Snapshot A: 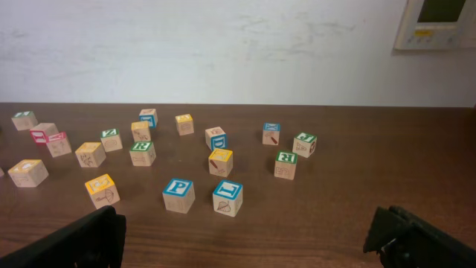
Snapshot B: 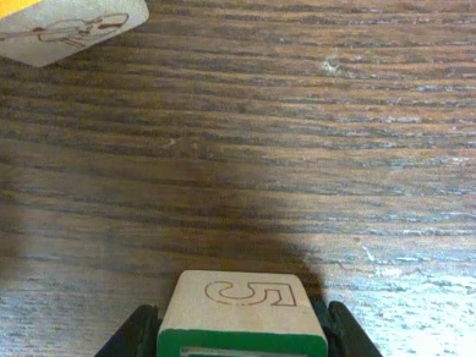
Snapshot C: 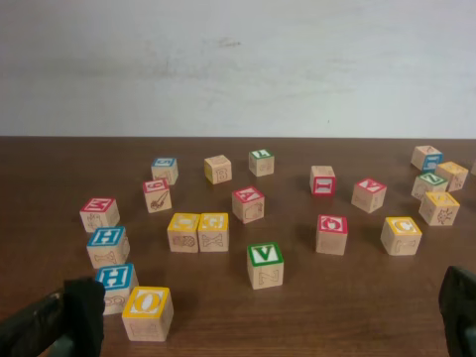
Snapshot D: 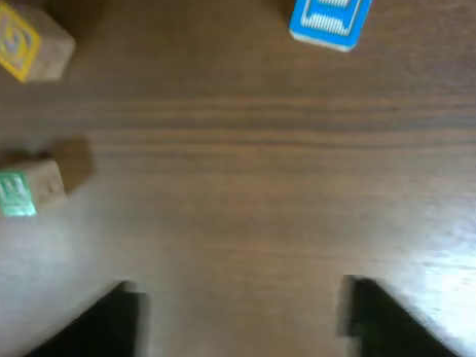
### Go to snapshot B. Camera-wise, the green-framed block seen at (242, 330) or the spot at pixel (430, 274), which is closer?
Closer: the green-framed block seen at (242, 330)

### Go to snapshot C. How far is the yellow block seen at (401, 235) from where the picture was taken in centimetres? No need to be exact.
33 centimeters.

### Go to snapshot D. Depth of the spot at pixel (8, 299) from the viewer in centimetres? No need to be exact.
Roughly 30 centimeters from the viewpoint.

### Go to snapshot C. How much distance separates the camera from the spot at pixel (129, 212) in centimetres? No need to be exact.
It's 42 centimeters away.

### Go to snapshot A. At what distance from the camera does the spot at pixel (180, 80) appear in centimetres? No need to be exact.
About 62 centimeters.

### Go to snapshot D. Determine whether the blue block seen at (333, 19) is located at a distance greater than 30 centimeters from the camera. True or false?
False.

